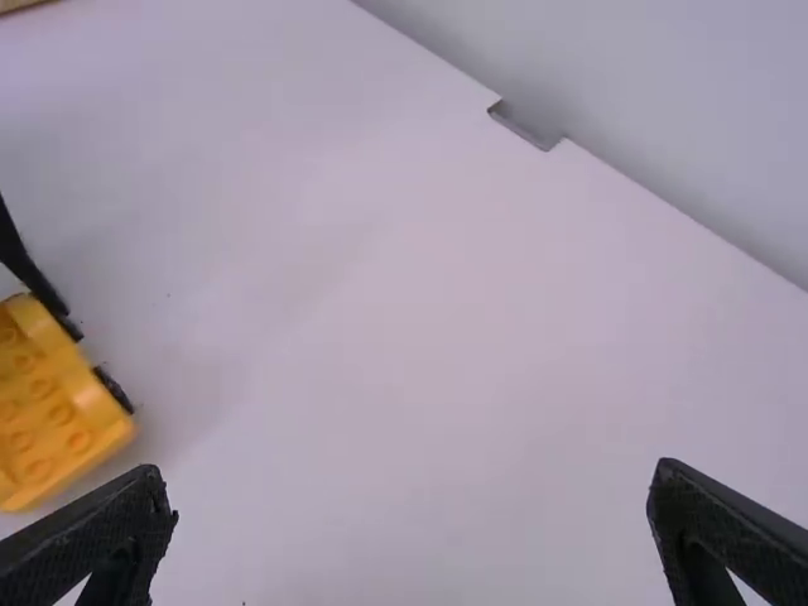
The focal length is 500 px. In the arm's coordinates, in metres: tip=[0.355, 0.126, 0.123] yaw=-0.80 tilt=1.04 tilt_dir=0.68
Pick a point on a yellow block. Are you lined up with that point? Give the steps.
Yellow block: at (63, 423)
Where the gripper would land if lowered vertically: (361, 572)
Gap right in the picture ≈ -0.138 m
Gap up in the picture ≈ 0.055 m
Picture right, in the arm's axes = (cos(yaw), sin(yaw)) = (cos(-0.80), sin(-0.80)) = (0.697, -0.717)
Picture up, in the arm's axes = (-sin(yaw), cos(yaw)) = (0.717, 0.697)
Move = gap right · picture right + gap up · picture up = -0.138 · (0.697, -0.717) + 0.055 · (0.717, 0.697) = (-0.057, 0.137) m
Target = tip + move = (0.355, 0.126) + (-0.057, 0.137) = (0.298, 0.263) m
Length of the move = √((-0.057)² + 0.137²) = 0.148 m
Lined up (within 0.02 m)? 0.148 ≥ 0.02, so no
